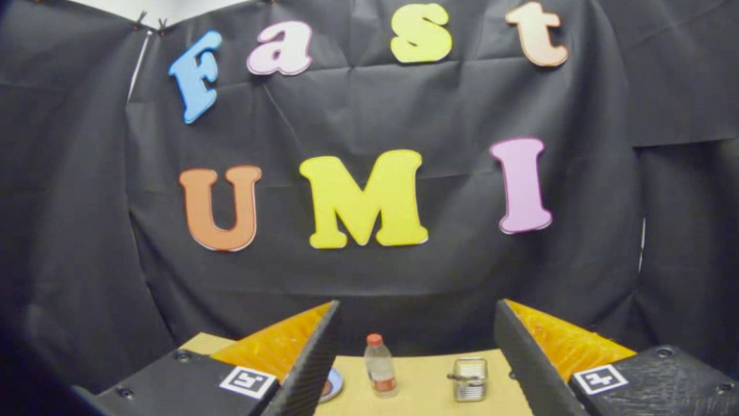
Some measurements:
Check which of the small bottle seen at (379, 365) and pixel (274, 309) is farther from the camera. pixel (274, 309)
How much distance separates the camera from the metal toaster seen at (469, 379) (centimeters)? 52.5 cm
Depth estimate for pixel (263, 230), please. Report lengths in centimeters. 93.2 cm
